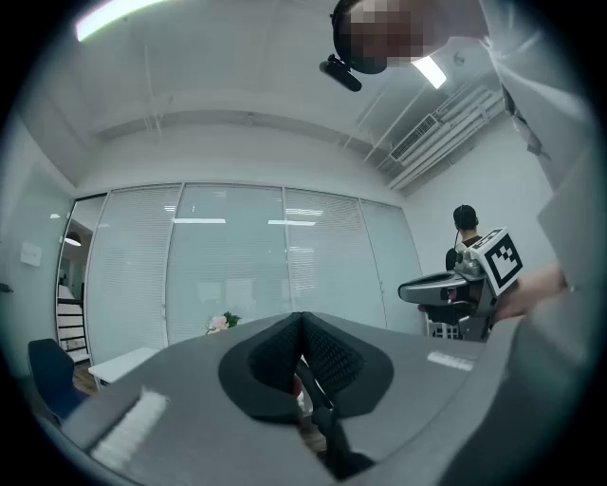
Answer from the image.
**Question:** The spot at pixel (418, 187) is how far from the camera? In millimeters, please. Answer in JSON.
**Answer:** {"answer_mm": 2026}

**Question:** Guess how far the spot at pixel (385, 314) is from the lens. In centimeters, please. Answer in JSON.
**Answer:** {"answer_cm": 137.3}

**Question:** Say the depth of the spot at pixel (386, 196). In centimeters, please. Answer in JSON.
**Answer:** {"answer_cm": 216.9}

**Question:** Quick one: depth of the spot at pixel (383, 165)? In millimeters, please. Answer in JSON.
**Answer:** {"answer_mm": 2387}

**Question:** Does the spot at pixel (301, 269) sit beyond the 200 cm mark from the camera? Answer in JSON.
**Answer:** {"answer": false}

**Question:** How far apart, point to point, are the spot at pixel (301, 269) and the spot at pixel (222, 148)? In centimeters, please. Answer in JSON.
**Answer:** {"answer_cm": 175.6}

